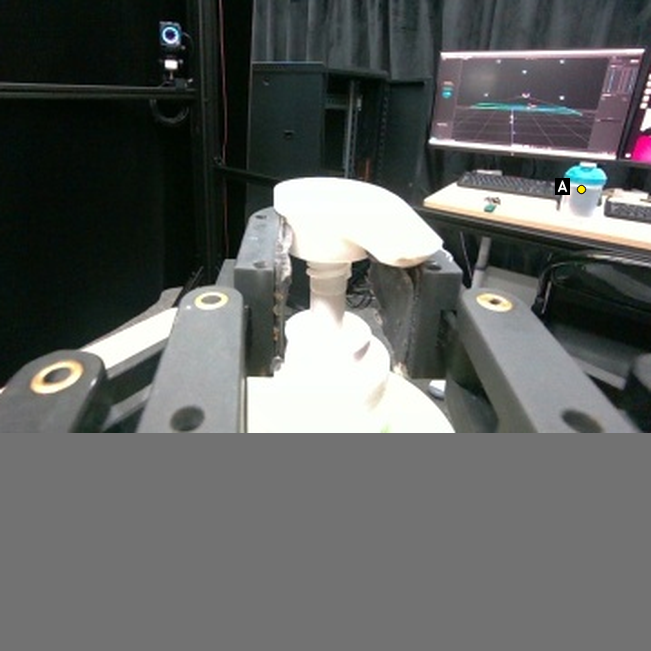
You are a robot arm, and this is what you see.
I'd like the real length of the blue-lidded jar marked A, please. Approx. 0.141 m.
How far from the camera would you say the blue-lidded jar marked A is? Approx. 1.011 m.
